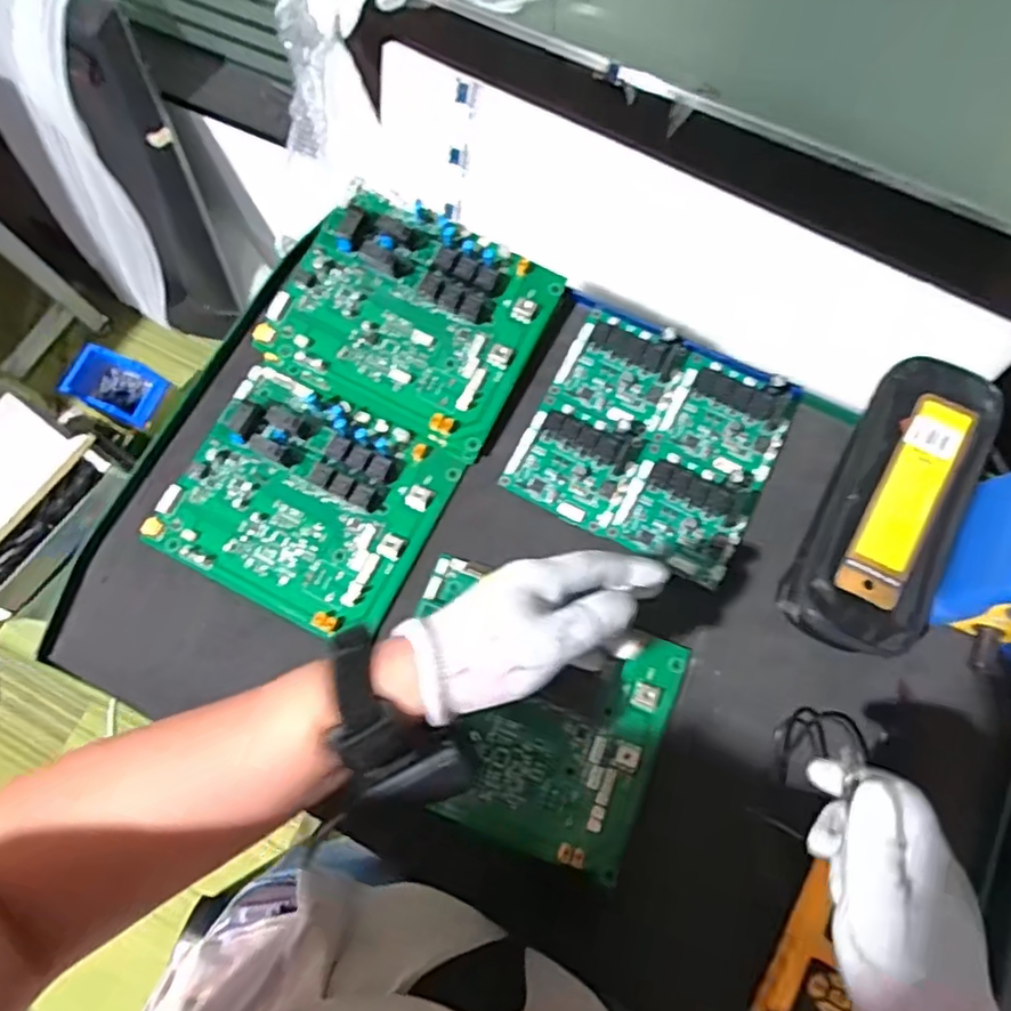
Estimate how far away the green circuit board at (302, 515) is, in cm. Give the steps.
Edges: (201, 442), (414, 561)
True size ~ 19.4 cm
Size in the image = sqrt((414 - 201)**2 + (561 - 442)**2) = 244 px
Focal length ~ 680 px
Depth = focal length * true size / size in the image = 680 * 19.4 / 244 = 54.1 cm
